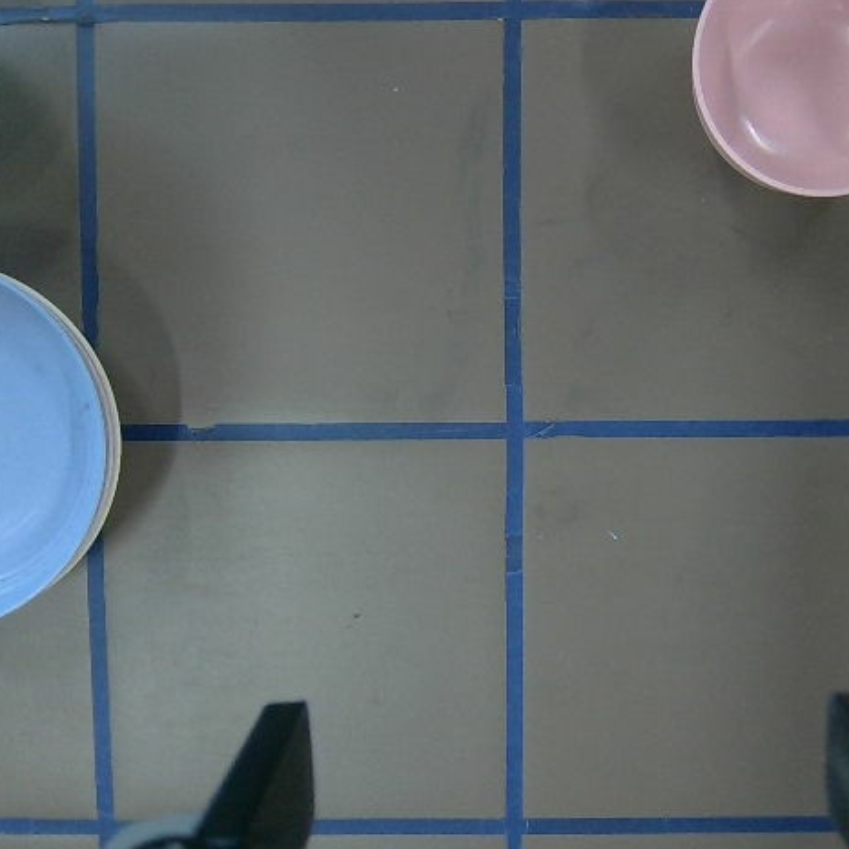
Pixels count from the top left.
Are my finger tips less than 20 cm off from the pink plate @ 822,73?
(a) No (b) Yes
a
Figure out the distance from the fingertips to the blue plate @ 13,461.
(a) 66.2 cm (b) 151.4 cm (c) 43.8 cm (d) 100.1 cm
c
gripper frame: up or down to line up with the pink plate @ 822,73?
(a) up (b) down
a
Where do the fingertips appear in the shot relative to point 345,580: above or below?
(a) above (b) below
b
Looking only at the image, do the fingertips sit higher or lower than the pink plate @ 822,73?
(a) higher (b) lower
b
